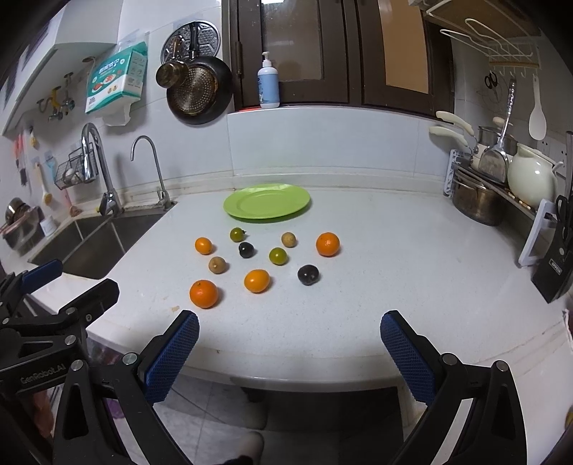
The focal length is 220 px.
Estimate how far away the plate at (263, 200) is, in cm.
56.1
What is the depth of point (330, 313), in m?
0.275
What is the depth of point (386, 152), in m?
0.588
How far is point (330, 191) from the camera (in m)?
0.634
